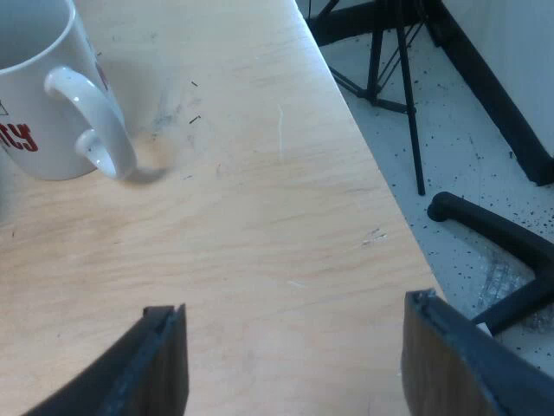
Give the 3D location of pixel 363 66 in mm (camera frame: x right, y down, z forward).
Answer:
(212, -410, 1438)

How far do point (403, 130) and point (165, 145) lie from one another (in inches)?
41.01

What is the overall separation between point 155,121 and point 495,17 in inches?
42.70

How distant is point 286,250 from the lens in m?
0.322

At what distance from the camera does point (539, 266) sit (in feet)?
3.454

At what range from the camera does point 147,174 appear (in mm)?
361

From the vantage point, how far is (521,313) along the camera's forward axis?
100.7 cm

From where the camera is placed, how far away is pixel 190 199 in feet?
1.139

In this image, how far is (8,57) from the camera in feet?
1.148

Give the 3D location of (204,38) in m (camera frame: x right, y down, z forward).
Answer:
(-0.066, -0.147, 0.436)

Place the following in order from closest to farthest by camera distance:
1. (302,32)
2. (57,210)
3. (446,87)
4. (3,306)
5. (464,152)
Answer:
1. (3,306)
2. (57,210)
3. (302,32)
4. (464,152)
5. (446,87)

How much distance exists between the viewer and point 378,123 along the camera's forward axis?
4.411ft

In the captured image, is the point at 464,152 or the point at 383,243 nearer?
the point at 383,243

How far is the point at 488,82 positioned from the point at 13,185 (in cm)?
120.7

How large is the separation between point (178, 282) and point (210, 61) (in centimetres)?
19.4

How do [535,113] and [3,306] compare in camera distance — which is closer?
[3,306]

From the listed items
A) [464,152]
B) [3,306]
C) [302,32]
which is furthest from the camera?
[464,152]

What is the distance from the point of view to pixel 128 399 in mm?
87

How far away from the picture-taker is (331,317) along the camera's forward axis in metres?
0.296

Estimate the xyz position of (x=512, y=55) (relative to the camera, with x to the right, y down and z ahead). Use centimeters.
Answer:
(51.2, -36.6, 120.3)

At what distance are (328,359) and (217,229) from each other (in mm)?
107

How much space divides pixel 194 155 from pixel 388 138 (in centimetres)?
101.6

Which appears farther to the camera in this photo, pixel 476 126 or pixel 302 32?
pixel 476 126
